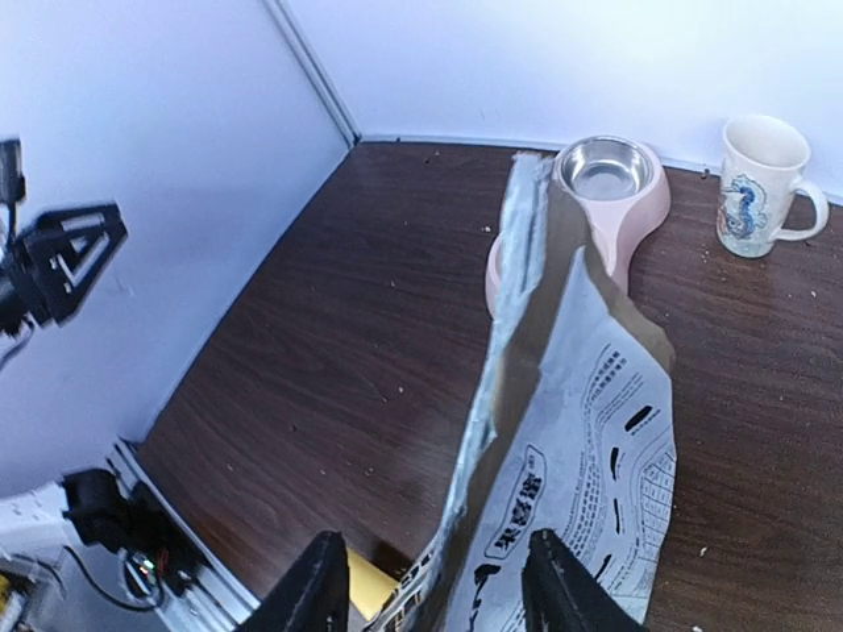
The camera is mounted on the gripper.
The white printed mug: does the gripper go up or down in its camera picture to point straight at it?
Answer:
In the picture, up.
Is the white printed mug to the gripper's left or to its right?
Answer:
Right, judging by the image.
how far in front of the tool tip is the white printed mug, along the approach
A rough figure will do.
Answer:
Estimated 309 millimetres.
